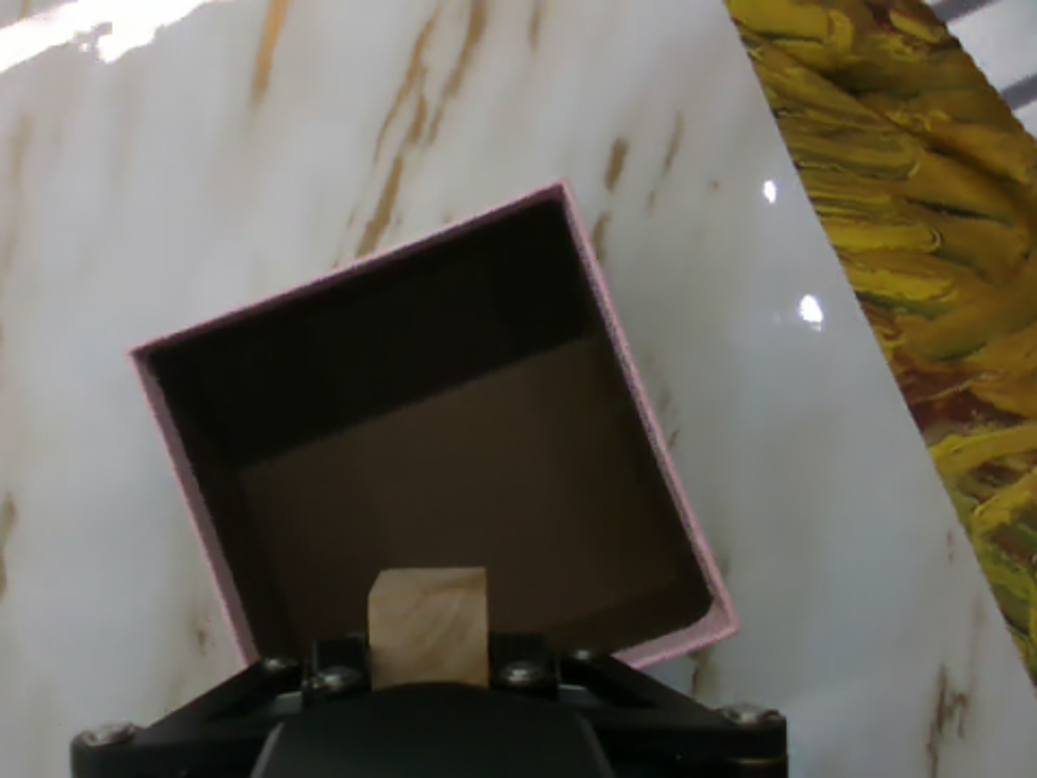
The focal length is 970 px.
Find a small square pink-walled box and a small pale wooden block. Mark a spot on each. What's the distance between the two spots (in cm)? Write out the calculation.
Small square pink-walled box: pixel (409, 422), depth ≈ 36.1 cm
Small pale wooden block: pixel (428, 604), depth ≈ 14.6 cm
Offset across the image ≈ 2.1 cm
Depth offset = 36.1 − 14.6 = 21.5 cm
Total distance = √(offset across the image² + depth offset²) = √(2.1² + 21.5²) = 21.6 cm
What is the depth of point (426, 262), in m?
0.34
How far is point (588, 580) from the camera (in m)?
0.36
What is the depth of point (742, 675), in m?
0.36
